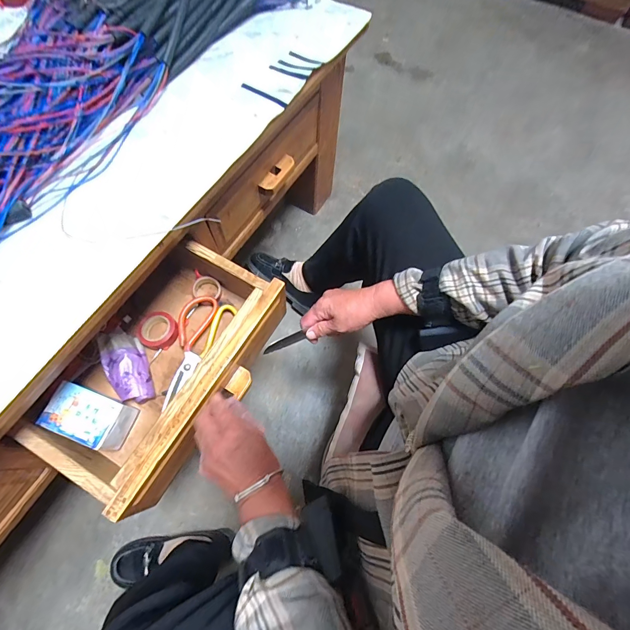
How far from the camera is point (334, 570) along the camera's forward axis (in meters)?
0.301

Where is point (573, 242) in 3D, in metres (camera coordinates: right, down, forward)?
(0.252, -0.070, 0.326)

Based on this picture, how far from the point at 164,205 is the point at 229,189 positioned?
14.8 cm

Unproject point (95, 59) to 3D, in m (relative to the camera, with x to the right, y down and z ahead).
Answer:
(-0.325, -0.379, 0.496)

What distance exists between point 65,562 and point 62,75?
0.936 meters

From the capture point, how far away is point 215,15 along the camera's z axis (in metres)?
0.583

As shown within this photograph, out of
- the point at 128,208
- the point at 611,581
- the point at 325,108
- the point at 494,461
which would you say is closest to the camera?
the point at 611,581

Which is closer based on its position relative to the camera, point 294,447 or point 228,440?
point 228,440

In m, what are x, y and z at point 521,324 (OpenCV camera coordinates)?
(0.097, 0.005, 0.157)

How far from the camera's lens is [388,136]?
1257 millimetres

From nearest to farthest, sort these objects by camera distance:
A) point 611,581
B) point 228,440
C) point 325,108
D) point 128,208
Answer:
point 611,581
point 228,440
point 128,208
point 325,108

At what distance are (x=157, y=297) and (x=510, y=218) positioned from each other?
3.822 feet

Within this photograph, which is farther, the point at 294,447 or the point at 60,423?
the point at 294,447

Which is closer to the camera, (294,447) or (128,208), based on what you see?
(128,208)

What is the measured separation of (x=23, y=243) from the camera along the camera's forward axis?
0.434 m

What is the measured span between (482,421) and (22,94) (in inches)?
26.78

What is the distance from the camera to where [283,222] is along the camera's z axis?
3.591ft

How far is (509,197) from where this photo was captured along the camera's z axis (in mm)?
1273

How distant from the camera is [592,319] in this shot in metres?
0.129

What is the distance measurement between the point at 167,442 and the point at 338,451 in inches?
9.43

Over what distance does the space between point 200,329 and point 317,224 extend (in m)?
0.628

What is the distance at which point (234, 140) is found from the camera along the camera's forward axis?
0.527m

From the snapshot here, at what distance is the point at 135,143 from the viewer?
511mm
